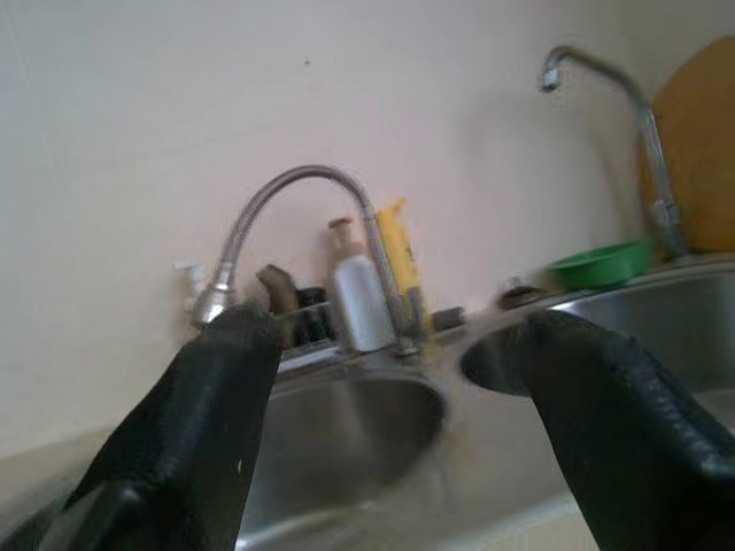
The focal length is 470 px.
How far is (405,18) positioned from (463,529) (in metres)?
0.760

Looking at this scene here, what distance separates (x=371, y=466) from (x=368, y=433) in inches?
1.45

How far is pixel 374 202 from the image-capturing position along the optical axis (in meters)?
0.696

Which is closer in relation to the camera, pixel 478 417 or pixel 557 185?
pixel 478 417

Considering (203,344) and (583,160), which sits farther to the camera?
(583,160)

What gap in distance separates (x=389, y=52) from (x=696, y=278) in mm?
542

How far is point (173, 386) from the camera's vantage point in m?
0.065

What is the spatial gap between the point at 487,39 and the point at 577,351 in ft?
2.685

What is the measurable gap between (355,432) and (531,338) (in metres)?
0.473

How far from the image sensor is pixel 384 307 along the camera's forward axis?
2.071 feet

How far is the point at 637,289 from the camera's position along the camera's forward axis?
0.593 meters

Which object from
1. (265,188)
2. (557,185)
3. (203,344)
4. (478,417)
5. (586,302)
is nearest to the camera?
(203,344)

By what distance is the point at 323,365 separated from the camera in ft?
2.023

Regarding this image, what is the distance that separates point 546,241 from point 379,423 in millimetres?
426

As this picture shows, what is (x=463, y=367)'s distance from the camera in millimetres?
500

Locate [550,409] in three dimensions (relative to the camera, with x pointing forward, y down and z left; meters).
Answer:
(0.090, 0.026, -0.035)

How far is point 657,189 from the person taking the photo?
0.699 m

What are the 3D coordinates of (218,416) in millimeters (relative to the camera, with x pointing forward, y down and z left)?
(65, 19, 21)

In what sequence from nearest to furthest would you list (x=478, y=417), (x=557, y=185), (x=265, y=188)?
(x=478, y=417) < (x=265, y=188) < (x=557, y=185)

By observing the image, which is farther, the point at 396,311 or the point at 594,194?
the point at 594,194

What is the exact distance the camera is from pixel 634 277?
638 mm

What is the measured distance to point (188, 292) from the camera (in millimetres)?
641

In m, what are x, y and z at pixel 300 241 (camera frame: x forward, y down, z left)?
(0.682, -0.052, 0.100)
